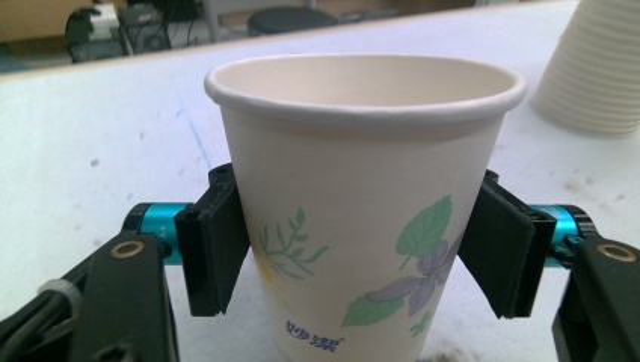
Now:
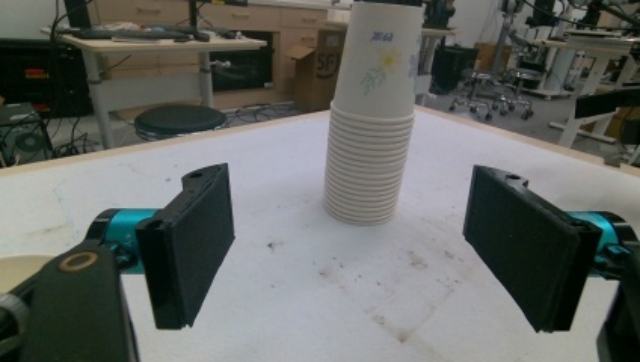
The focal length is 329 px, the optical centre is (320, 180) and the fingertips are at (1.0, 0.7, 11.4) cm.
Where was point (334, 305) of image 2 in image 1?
[600, 225]
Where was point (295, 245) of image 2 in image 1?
[517, 150]
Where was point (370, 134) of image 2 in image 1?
out of view
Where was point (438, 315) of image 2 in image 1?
out of view
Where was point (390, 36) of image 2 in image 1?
out of view
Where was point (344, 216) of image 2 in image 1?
[573, 123]
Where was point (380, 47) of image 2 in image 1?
out of view
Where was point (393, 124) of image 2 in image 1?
out of view
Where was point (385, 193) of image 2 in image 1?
out of view
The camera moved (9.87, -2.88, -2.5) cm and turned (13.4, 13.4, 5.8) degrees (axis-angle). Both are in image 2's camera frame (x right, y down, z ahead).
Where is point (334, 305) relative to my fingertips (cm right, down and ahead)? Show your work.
Match in image 1: (600, 225)
Lens distortion: small
With the camera's turn undone = (600, 225) rotated by (-13.4, -13.4, -5.8) degrees = (503, 272)
Parallax in x = 503 - 334 = 169 px
Pixels from centre = 503 - 320 = 183 px
Depth = (focal length * move right - pixels from centre * move ahead) / parallax = (329 * 9.87 - 183 * (-2.5)) / 169 = (3247.23 - (-457.5)) / 169 = 3704.73 / 169 = 21.9 cm
Right of the camera = (x - centre x) * depth / focal length = (334 - 320) * 21.9 / 329 = 0.9 cm
Down from the camera = (y - centre y) * depth / focal length = (305 - 180) * 21.9 / 329 = 8.3 cm
From the fingertips = (right, down, depth) - fingertips = (0.9, 8.3, 21.9) - (1.0, 0.7, 11.4) = (-0.1, 7.6, 10.5) cm
Between the fingers? no
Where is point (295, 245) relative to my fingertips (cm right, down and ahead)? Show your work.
Match in image 1: (517, 150)
Lens distortion: small
With the camera's turn undone = (517, 150) rotated by (-13.4, -13.4, -5.8) degrees = (424, 212)
Parallax in x = 424 - 295 = 129 px
Pixels from centre = 424 - 320 = 104 px
Depth = (focal length * move right - pixels from centre * move ahead) / parallax = (329 * 9.87 - 104 * (-2.5)) / 129 = (3247.23 - (-260)) / 129 = 3507.23 / 129 = 27.2 cm
Right of the camera = (x - centre x) * depth / focal length = (295 - 320) * 27.2 / 329 = -2.1 cm
Down from the camera = (y - centre y) * depth / focal length = (245 - 180) * 27.2 / 329 = 5.4 cm
From the fingertips = (right, down, depth) - fingertips = (-2.1, 5.4, 27.2) - (1.0, 0.7, 11.4) = (-3.1, 4.7, 15.8) cm
Between the fingers? no
